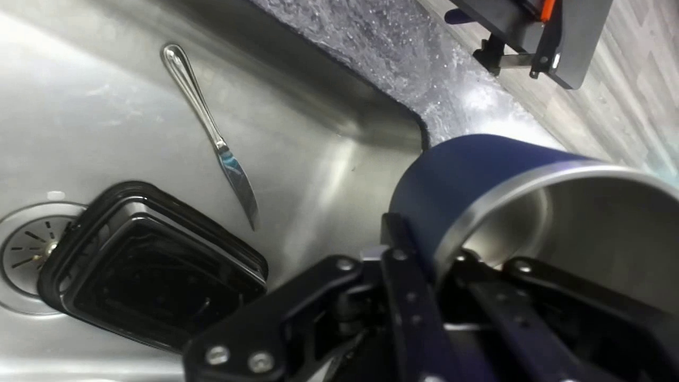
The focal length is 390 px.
> How far away from the viewer does the black container seen at (164, 275) sit (centimetres)?
39.1
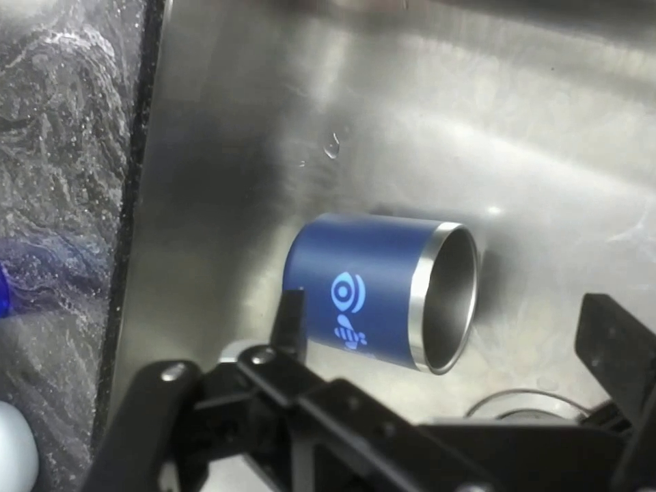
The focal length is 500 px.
> How far away from the viewer does the dark blue tumbler seen at (361, 287) sit (centimetres)?
30.4
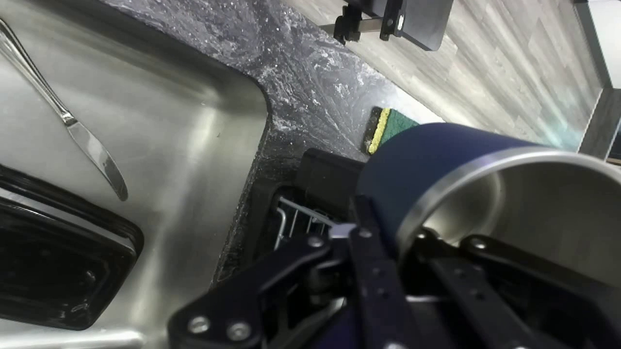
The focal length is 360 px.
> How far away from the viewer does the metal knife seen at (92, 146) sit (centimetres)?
41.8
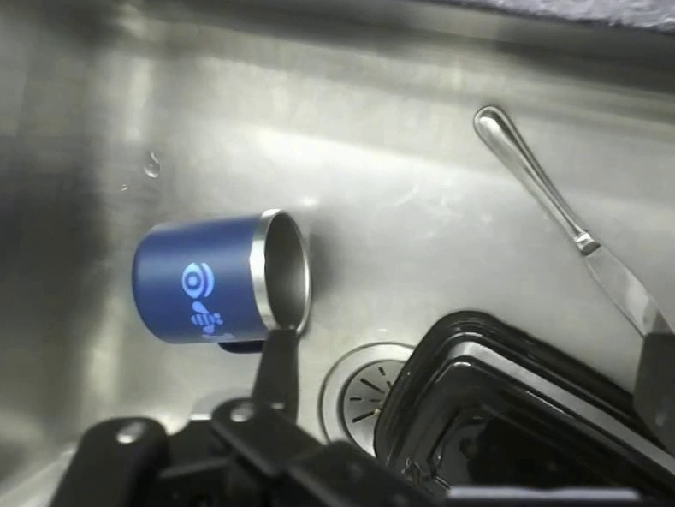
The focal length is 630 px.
> How far away from the viewer does the steel sink seen at (391, 112) sit (centimetres)?
45.5
